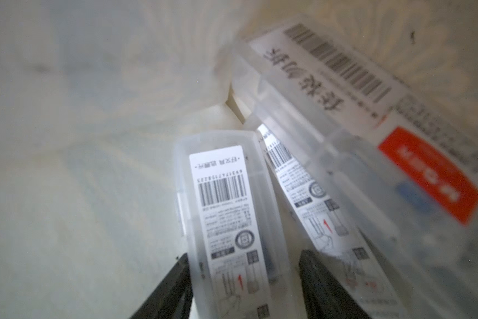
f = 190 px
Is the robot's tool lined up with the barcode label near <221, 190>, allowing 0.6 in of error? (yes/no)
No.
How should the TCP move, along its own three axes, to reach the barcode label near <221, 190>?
Left by 0.5 in, up by 1.4 in, forward by 0.5 in.
